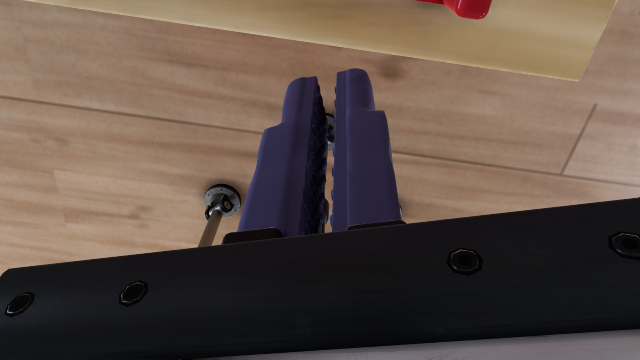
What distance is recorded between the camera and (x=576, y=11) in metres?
0.279

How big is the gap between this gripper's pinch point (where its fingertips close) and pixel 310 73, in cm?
83.8

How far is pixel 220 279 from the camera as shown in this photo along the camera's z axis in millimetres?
66

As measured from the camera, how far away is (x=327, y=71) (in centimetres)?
95.6

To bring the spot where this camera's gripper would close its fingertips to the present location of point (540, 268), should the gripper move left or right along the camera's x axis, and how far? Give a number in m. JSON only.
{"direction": "right", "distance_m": 0.025}

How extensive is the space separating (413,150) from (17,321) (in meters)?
1.023

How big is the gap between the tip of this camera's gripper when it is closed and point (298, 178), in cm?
5.6

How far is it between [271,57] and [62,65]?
482mm

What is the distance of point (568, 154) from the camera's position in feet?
3.394

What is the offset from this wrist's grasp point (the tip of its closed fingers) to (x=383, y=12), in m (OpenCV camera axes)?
(0.038, -0.083, 0.135)

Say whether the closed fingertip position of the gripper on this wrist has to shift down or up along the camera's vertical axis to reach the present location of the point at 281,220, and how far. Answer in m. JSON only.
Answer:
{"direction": "down", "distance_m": 0.037}

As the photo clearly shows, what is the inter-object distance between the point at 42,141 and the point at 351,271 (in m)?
1.248

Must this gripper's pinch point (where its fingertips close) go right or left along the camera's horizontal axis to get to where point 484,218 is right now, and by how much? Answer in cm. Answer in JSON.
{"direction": "right", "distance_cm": 2.0}

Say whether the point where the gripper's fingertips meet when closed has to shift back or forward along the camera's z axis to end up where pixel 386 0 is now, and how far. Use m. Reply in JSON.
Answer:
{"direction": "forward", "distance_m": 0.131}

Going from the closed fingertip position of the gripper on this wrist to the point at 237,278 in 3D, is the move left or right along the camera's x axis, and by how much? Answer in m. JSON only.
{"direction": "left", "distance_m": 0.017}

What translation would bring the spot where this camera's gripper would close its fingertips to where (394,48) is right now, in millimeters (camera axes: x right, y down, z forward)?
(47, -63, 147)

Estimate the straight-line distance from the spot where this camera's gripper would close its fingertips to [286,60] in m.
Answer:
0.836

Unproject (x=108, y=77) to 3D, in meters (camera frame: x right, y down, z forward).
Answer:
(-0.488, -0.237, 0.988)

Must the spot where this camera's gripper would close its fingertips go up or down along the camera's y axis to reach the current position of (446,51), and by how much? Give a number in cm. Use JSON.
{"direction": "up", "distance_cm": 6.0}

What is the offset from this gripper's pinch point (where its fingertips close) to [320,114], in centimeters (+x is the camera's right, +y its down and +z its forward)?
(-0.4, 0.7, -1.2)
